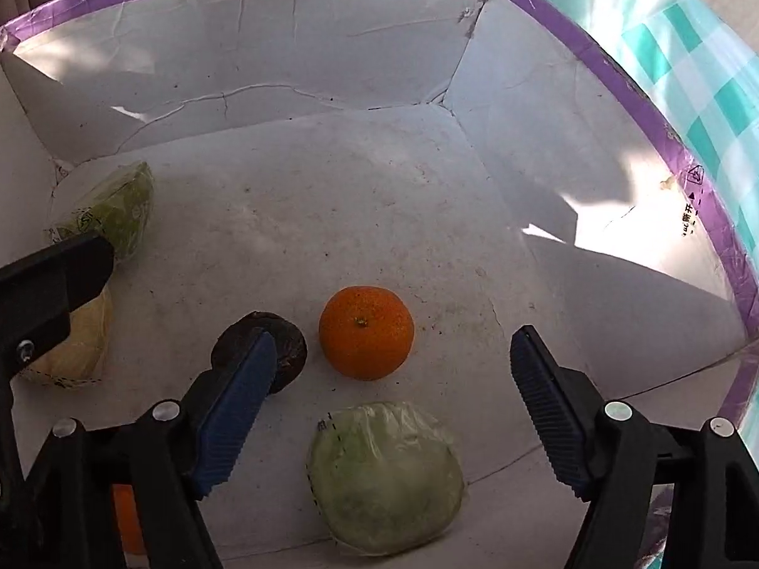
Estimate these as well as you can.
Input: open gripper how much for the orange @ (366, 327), in inches?
Output: Approx. 1.6 inches.
Input: How far away from the viewer does the orange @ (366, 327) sit, in inches?
Output: Approx. 6.1 inches.
Input: Checking: how far is the dark fruit @ (286, 352) from the orange @ (366, 327), in inches?
Output: Approx. 1.4 inches.
Input: Checking: how far is the dark fruit @ (286, 352) from my camera right now, in inches?
Output: Approx. 5.8 inches.
